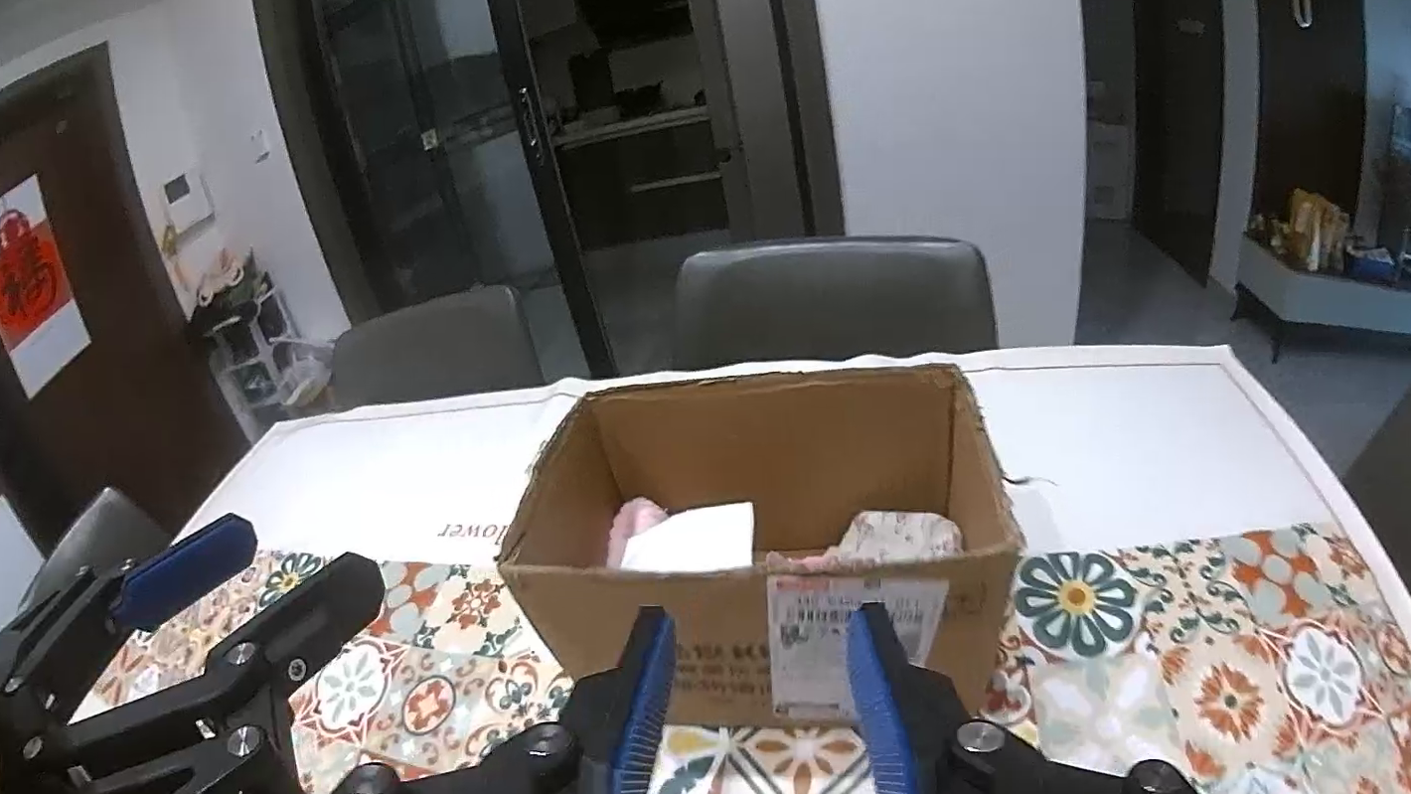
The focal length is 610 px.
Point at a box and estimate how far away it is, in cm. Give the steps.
Position in the image: (813, 446)
Opposite edges: (750, 377), (770, 725)
Size in pixels = √((770 - 750)² + (725 - 377)²) = 349 px
True size ≈ 19.9 cm
Distance = focal length × true size / size in pixels = 610 × 19.9 / 349 = 34.8 cm
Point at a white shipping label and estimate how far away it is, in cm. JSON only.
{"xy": [808, 608], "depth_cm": 25.1}
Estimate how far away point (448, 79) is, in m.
1.25
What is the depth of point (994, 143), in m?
1.16
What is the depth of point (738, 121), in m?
1.41
